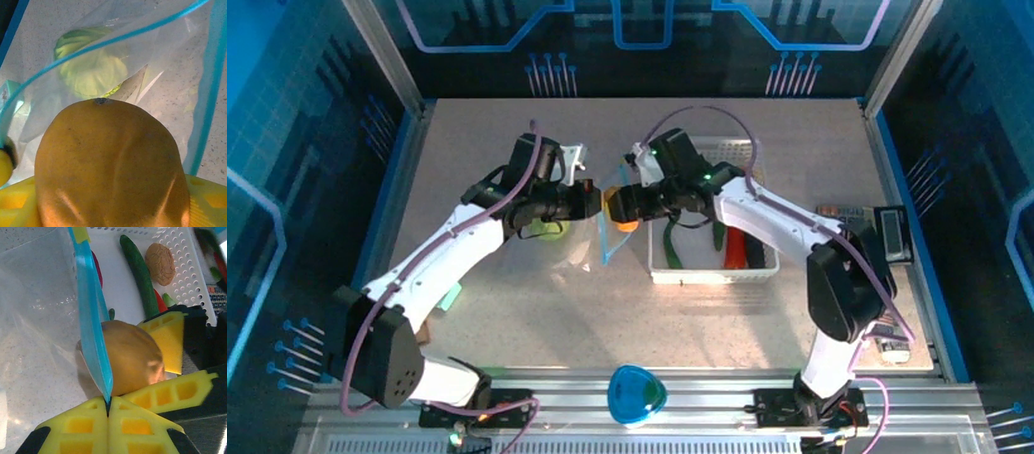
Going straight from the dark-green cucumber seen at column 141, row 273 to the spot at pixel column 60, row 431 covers 33.6 cm.
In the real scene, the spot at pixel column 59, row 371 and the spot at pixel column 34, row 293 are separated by 12.1 cm, point to point.
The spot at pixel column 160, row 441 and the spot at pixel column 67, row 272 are 29.4 cm apart.
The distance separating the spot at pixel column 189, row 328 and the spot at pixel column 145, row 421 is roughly 9.7 cm.
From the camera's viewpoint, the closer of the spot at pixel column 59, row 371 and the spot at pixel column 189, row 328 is the spot at pixel column 189, row 328.
